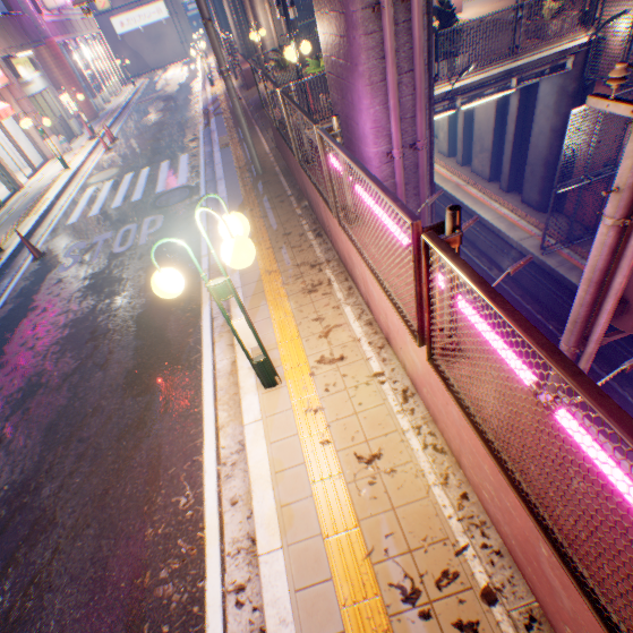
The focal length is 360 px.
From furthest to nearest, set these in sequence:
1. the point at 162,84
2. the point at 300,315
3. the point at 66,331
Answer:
the point at 162,84 > the point at 66,331 > the point at 300,315

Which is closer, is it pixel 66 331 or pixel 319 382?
pixel 319 382

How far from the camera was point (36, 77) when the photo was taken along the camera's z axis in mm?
18440

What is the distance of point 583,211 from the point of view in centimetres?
1330

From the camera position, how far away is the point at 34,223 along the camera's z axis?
1161 cm

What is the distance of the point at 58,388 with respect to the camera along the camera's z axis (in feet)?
18.8

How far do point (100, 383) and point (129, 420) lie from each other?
115cm

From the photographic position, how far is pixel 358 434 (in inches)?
149

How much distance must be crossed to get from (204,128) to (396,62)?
1164 cm

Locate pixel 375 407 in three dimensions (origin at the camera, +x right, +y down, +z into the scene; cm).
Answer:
(64, 100, 397)

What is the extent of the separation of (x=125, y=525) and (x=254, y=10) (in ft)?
70.9

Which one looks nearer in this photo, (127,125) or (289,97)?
(289,97)

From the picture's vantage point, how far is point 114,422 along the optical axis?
4.94 meters

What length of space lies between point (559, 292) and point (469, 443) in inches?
512

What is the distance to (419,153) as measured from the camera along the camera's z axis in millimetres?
8016

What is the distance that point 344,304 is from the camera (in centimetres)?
530

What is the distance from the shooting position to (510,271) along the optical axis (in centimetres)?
495

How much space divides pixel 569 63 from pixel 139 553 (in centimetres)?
1628

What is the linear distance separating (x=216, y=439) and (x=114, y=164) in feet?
51.1

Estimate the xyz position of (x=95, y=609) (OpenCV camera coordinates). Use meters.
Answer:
(-2.10, 2.78, 3.32)

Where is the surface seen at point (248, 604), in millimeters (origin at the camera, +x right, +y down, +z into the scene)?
(-594, 2502, 3077)

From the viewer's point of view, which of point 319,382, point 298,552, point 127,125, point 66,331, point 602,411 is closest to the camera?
point 602,411

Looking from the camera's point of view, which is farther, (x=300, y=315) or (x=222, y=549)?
(x=300, y=315)
